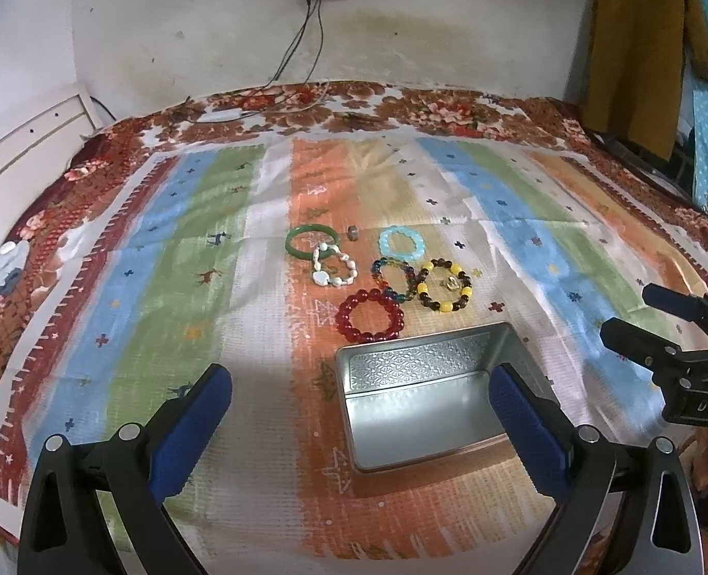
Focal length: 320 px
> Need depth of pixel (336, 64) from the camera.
roughly 902 millimetres
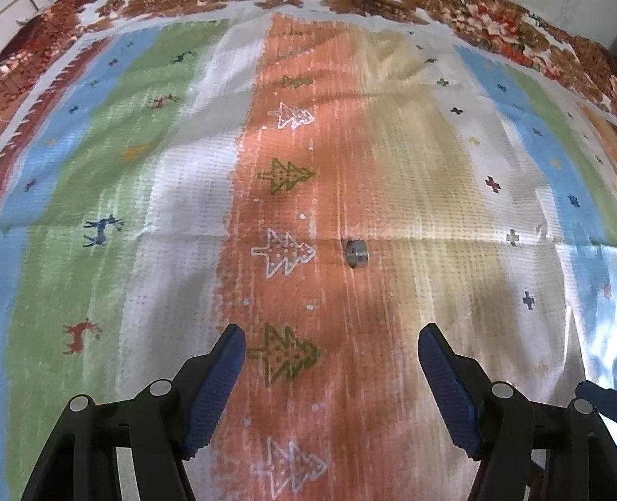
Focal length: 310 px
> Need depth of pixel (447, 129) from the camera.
roughly 279 millimetres
